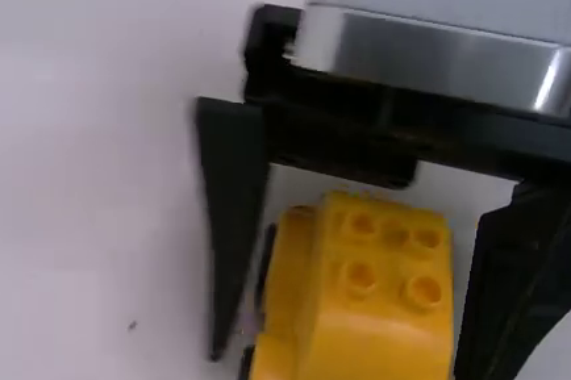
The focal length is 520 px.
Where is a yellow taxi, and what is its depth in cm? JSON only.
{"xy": [372, 360], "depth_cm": 12.0}
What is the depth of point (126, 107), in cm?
24.0
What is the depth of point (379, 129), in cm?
13.3
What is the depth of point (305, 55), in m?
0.10
